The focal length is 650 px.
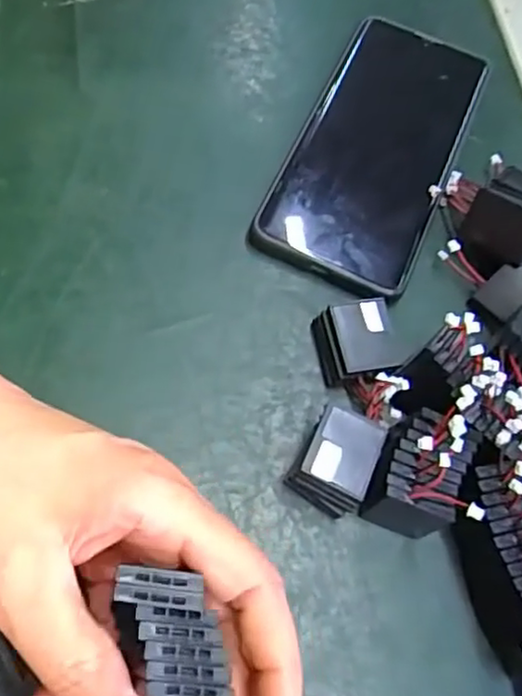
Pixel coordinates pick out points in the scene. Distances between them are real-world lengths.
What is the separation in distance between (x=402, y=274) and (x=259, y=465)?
111 mm

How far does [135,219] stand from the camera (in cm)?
30.3

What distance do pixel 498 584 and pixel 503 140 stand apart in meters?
0.223

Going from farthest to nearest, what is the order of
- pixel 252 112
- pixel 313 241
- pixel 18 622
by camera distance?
1. pixel 252 112
2. pixel 313 241
3. pixel 18 622

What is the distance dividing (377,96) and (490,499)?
206mm

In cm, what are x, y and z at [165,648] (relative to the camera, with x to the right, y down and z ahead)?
(-2.7, 8.3, 18.9)

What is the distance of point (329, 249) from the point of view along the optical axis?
0.991 ft

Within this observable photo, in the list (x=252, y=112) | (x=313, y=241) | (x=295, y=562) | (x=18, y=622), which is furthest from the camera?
(x=252, y=112)

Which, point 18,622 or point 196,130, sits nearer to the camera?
point 18,622

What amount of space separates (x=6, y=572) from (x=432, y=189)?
25.0 cm

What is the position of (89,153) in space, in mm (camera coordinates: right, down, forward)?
(-88, -100, 317)

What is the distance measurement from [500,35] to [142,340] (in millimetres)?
286

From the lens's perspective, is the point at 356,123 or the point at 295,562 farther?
the point at 356,123

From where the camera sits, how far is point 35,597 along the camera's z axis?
18.3 centimetres

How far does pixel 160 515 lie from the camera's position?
0.635 feet

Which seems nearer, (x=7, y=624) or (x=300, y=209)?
(x=7, y=624)

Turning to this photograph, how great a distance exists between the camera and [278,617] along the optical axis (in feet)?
0.648

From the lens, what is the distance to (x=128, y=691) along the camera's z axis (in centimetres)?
19.5

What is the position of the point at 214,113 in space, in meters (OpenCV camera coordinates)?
(-0.025, -0.125, 0.334)

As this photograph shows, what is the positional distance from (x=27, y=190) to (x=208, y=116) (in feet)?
0.338

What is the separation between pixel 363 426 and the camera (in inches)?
10.26

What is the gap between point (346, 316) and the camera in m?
0.282

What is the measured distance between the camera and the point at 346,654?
0.829ft
